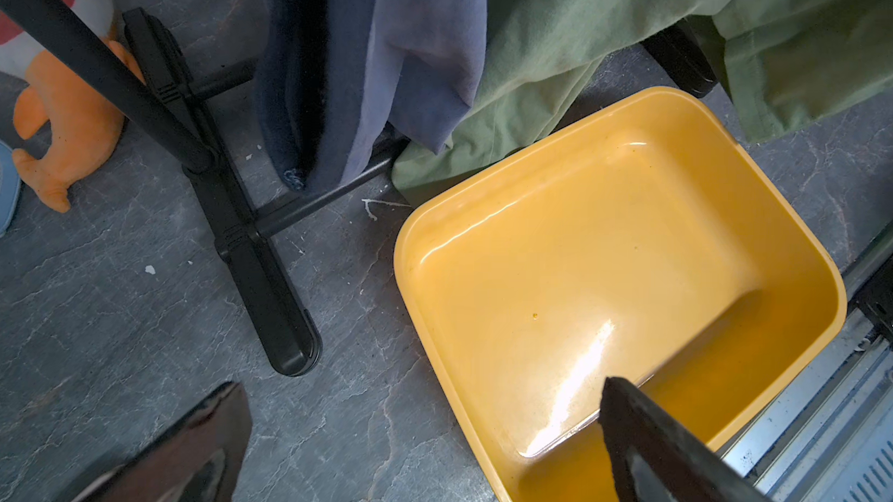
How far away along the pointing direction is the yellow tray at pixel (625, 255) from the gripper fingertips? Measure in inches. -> 9.7
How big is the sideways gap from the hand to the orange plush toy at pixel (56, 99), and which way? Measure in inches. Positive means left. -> 12.8
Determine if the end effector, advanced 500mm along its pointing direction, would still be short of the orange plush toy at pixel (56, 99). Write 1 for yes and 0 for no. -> 0
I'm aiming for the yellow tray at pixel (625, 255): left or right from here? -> right
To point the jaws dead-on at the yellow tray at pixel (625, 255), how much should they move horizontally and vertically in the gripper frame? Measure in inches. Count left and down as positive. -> (-8.1, 5.1)
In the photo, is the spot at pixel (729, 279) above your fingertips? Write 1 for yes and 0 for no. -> 1
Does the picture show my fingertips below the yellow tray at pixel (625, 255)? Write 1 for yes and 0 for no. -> 1
